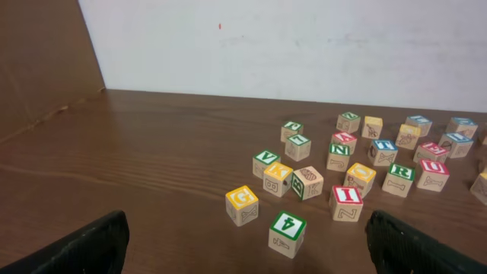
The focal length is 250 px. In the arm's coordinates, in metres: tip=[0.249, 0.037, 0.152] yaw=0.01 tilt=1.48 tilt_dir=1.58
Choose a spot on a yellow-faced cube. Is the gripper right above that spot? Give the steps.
Yellow-faced cube: at (240, 198)
Going straight down, the gripper lands: below the picture
Gap right in the picture ≈ -0.005 m
Gap up in the picture ≈ 0.148 m
Picture right, in the arm's axes = (cos(yaw), sin(yaw)) = (cos(0.01), sin(0.01)) = (1.000, 0.010)
Picture up, in the arm's axes = (-sin(yaw), cos(yaw)) = (-0.010, 1.000)
Move = gap right × picture right + gap up × picture up = -0.005 × (1.000, 0.010) + 0.148 × (-0.010, 1.000) = (-0.006, 0.148) m
New position = tip + move = (0.249, 0.037) + (-0.006, 0.148) = (0.243, 0.185) m
Distance to move = √((-0.006)² + 0.148²) = 0.148 m
Lined up (within 0.02 m)? 0.148 ≥ 0.02, so no
